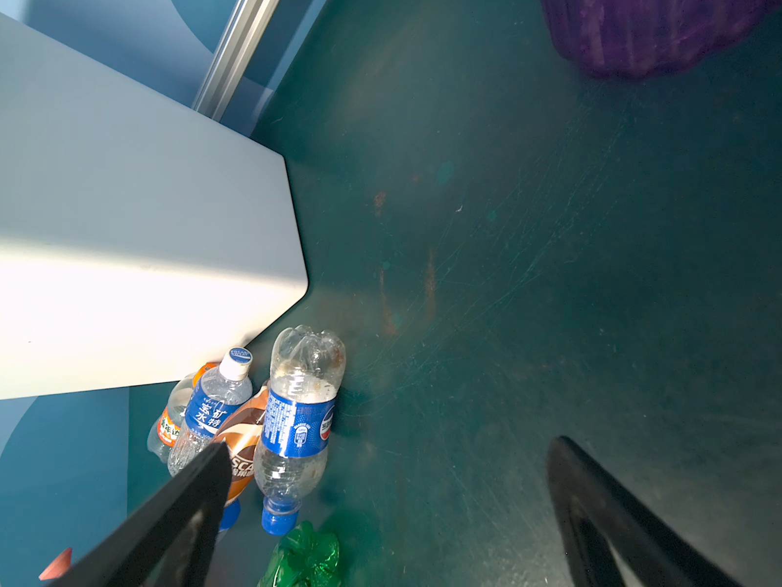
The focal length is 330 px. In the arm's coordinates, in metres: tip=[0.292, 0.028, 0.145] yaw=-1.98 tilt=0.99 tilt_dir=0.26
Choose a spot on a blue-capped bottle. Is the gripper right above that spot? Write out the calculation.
Blue-capped bottle: pixel (308, 357)
Spot straight below the gripper: (533, 409)
Error right in the picture ≈ -0.154 m
Error up in the picture ≈ 0.029 m
Picture right, in the arm's axes = (cos(yaw), sin(yaw)) = (cos(-1.98), sin(-1.98)) = (-0.398, -0.917)
Picture up, in the arm's axes = (-sin(yaw), cos(yaw)) = (0.917, -0.398)
Move = error right × picture right + error up × picture up = -0.154 × (-0.398, -0.917) + 0.029 × (0.917, -0.398) = (0.088, 0.130) m
Goal = tip + move = (0.292, 0.028) + (0.088, 0.130) = (0.380, 0.158) m
Length of the move = √(0.088² + 0.130²) = 0.157 m
Lined up (within 0.02 m)? 0.157 ≥ 0.02, so no
